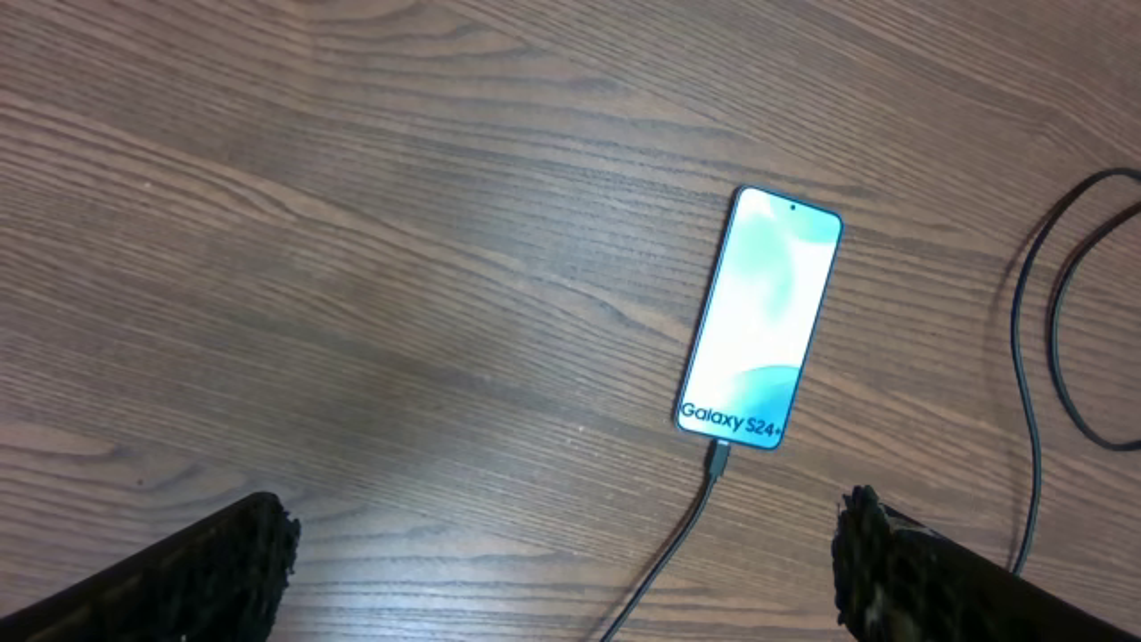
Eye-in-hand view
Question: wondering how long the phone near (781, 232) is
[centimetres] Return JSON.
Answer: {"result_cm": 15.7}

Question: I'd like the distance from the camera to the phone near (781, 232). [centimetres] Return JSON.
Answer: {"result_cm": 36.1}

